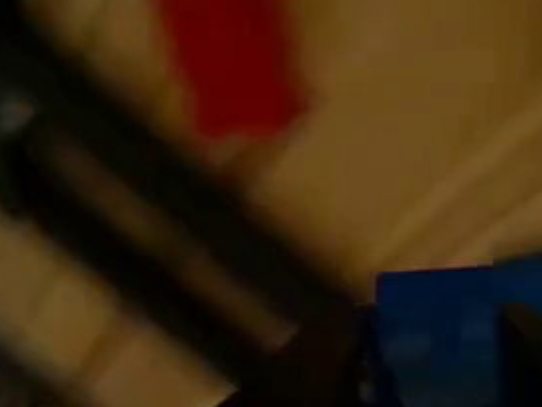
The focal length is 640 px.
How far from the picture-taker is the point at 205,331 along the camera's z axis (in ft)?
0.859

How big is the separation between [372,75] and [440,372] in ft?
0.389

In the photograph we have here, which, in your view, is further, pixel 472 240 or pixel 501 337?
pixel 472 240

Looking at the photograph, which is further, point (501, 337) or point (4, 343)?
point (4, 343)

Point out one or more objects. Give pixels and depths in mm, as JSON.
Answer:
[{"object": "small blue studded brick", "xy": [450, 360], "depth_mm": 99}]

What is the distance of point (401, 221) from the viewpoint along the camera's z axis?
0.714 feet

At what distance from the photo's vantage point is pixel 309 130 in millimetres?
216

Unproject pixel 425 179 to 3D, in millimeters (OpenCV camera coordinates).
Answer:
(51, -8, 206)

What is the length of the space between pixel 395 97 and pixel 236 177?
0.070 metres

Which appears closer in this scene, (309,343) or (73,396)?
(309,343)

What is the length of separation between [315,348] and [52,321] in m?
0.279

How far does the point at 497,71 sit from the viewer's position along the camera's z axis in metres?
0.179

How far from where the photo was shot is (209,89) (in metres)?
0.200

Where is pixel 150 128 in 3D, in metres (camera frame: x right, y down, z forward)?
(-0.042, -0.027, 0.240)

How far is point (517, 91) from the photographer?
17.9 cm

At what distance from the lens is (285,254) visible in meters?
0.242

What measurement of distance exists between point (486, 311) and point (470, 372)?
0.011 metres

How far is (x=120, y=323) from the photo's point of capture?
31.3 cm
